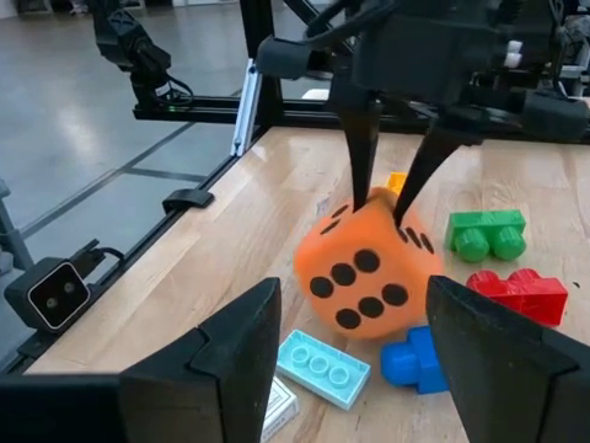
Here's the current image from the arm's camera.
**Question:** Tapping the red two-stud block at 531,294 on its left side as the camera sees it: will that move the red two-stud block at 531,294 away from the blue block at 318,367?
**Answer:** yes

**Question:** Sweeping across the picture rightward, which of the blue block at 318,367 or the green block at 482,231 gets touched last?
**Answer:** the green block

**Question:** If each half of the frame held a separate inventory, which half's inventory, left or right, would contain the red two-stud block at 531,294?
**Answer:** right

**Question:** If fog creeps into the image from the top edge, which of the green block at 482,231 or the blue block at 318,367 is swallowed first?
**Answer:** the green block

